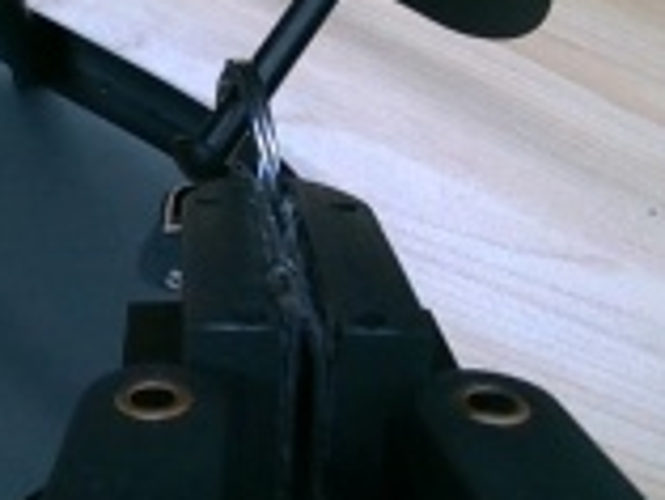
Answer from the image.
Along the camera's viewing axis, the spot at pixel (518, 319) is 31.6 cm out.
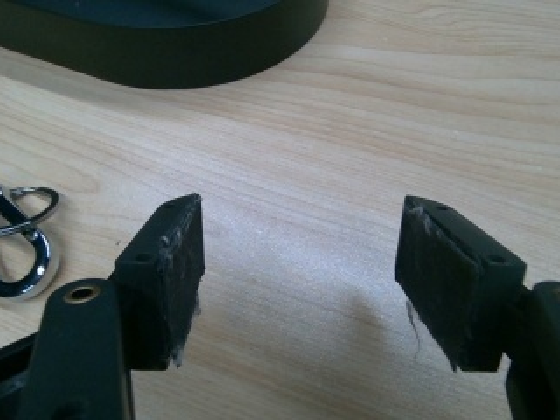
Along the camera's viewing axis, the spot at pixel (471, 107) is 16.4 cm out.
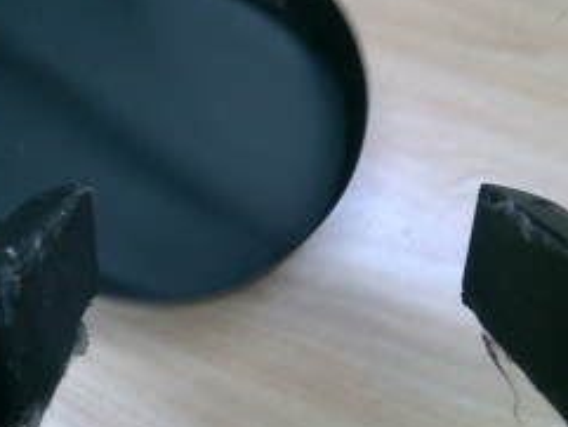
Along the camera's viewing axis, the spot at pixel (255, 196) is 19.9 cm out.
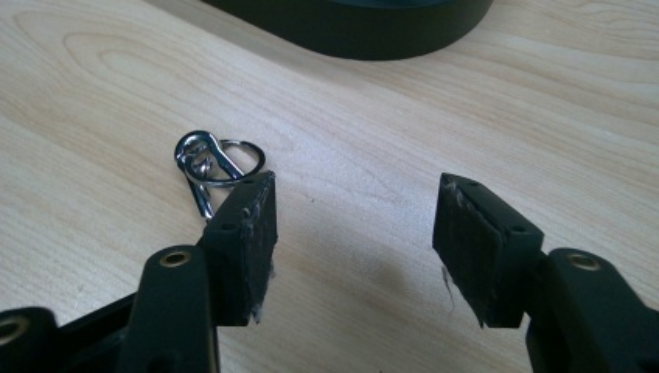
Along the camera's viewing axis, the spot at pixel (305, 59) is 16.0 cm out.
